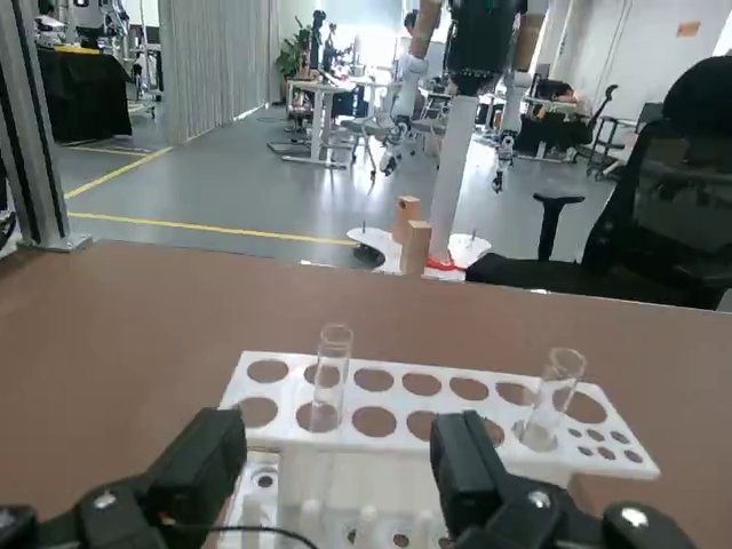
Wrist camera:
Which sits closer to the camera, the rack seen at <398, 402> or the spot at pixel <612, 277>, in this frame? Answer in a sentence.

Between the rack seen at <398, 402> and the spot at pixel <612, 277>, the one more in the foreground is the rack seen at <398, 402>.

